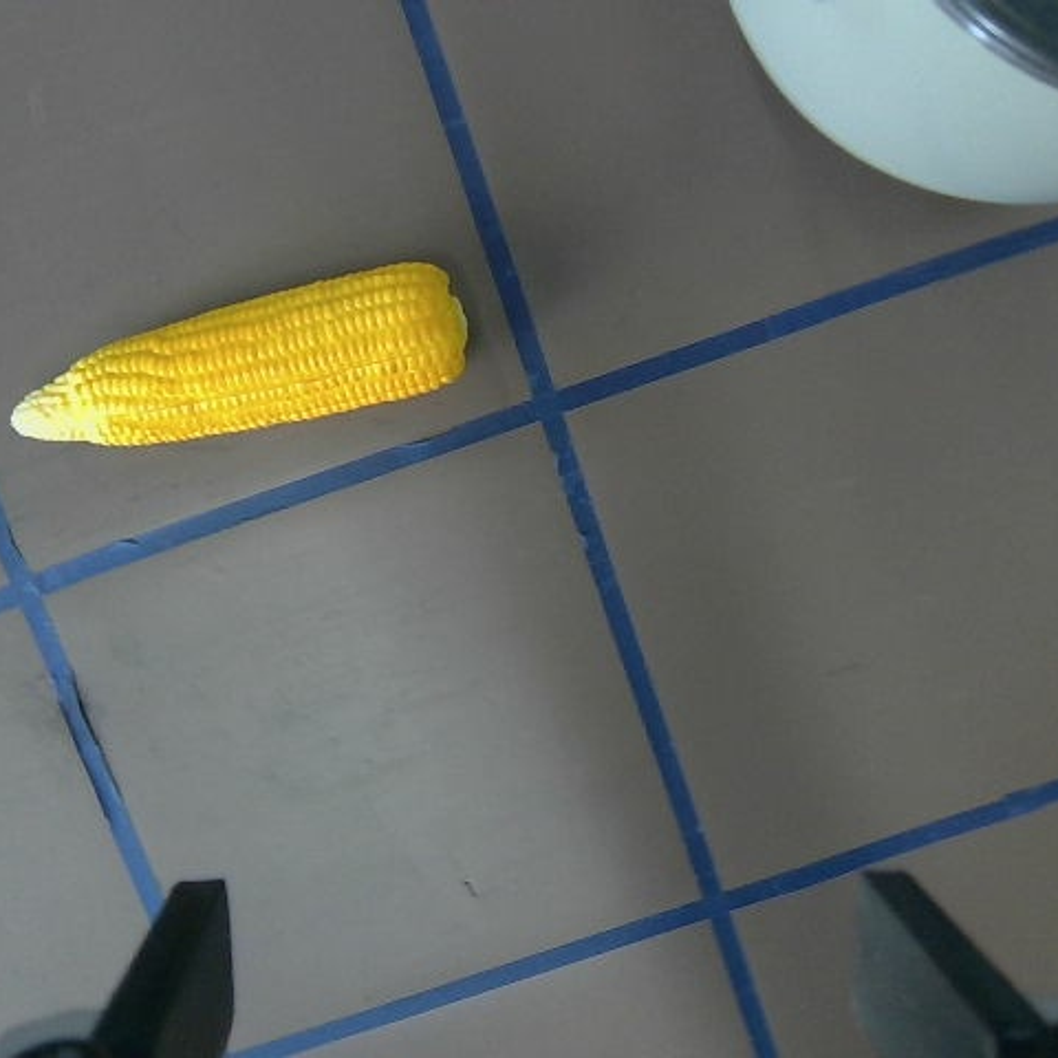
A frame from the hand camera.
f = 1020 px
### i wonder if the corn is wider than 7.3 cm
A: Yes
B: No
B

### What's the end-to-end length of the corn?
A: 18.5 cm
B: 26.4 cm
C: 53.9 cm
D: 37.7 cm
A

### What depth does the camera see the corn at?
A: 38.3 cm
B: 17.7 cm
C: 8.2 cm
A

